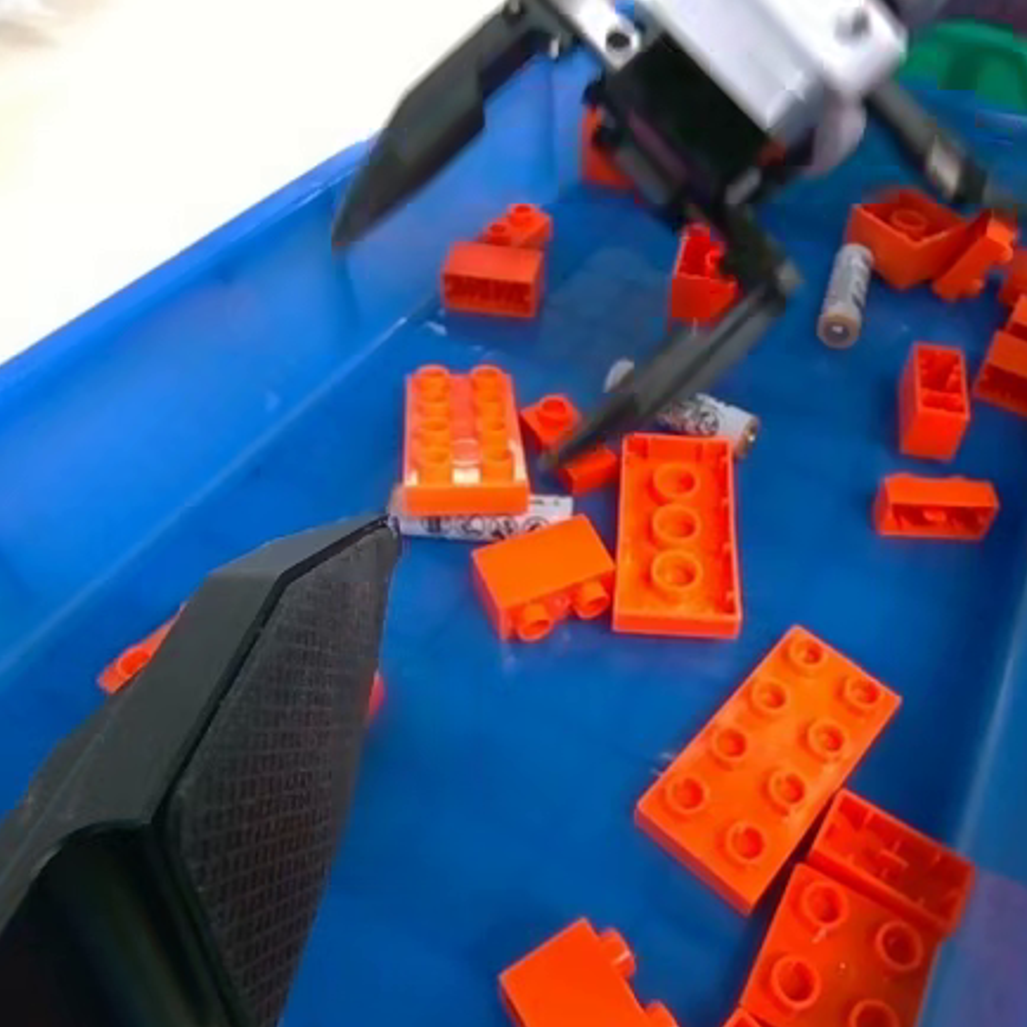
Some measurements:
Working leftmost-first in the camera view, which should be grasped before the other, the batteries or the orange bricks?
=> the orange bricks
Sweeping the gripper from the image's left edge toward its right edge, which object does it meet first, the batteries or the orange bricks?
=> the orange bricks
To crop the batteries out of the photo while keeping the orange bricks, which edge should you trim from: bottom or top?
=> top
